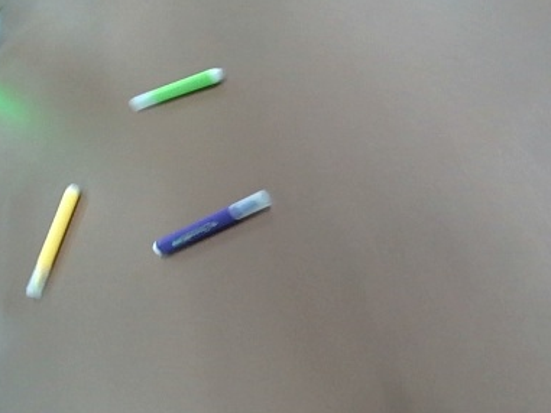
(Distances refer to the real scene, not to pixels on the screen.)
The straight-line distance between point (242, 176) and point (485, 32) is 249 millimetres.
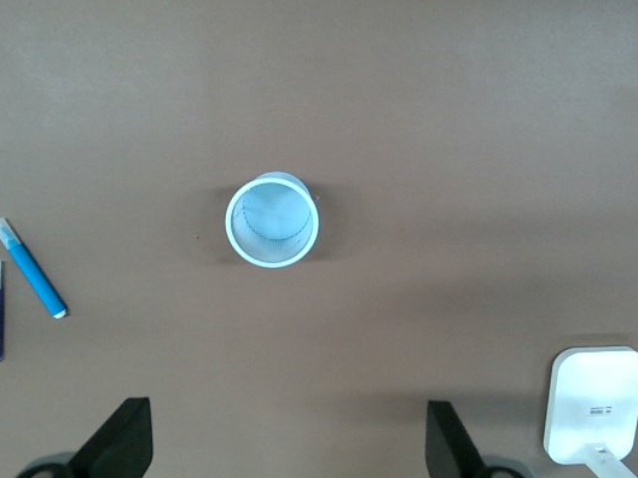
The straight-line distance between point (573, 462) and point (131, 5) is 790 millimetres.
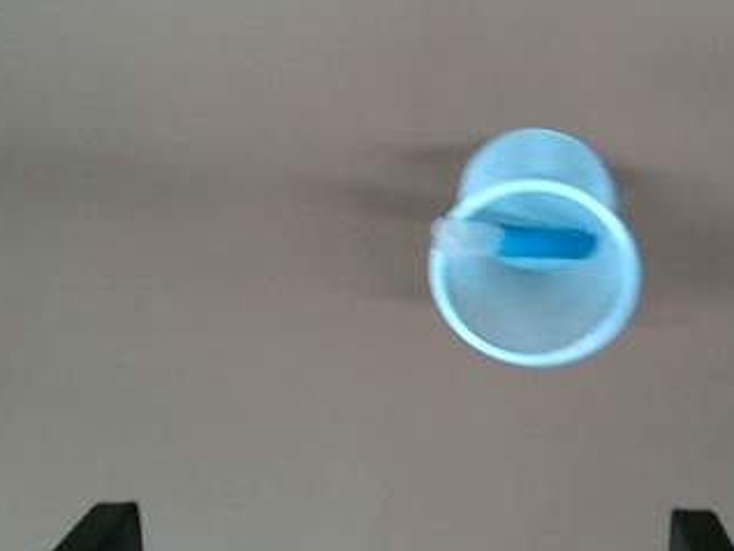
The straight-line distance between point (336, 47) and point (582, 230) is 162 millimetres.
